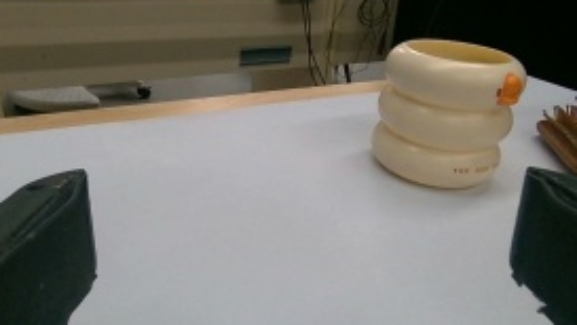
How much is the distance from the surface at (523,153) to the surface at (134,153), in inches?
Best guess: 14.1in.

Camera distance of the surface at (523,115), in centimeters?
Somewhere near 55.3cm.

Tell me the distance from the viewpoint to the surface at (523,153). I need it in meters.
Around 0.450m.

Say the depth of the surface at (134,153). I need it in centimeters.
Its depth is about 37.4cm.

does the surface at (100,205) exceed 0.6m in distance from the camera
no

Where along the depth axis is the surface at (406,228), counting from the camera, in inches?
The surface at (406,228) sits about 12.4in away.

